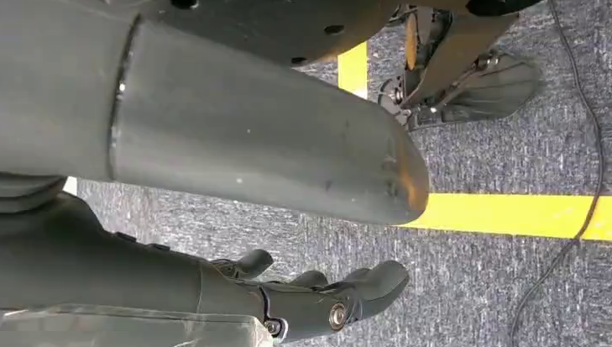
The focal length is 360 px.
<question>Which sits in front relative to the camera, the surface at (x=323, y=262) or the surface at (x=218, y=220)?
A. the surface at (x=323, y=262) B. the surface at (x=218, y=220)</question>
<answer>A</answer>
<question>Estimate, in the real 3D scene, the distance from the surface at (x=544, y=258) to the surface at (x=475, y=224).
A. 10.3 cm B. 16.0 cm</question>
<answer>A</answer>
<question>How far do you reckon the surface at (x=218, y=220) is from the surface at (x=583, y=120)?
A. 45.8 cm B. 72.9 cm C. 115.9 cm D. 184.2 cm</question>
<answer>B</answer>
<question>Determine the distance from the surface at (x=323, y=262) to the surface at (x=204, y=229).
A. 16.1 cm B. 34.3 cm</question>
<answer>B</answer>
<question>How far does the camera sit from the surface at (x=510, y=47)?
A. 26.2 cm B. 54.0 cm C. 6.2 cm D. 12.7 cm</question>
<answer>B</answer>
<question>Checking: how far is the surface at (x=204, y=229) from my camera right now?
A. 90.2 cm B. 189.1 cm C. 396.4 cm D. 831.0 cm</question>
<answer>A</answer>
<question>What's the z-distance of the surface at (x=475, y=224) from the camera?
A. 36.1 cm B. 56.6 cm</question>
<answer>B</answer>
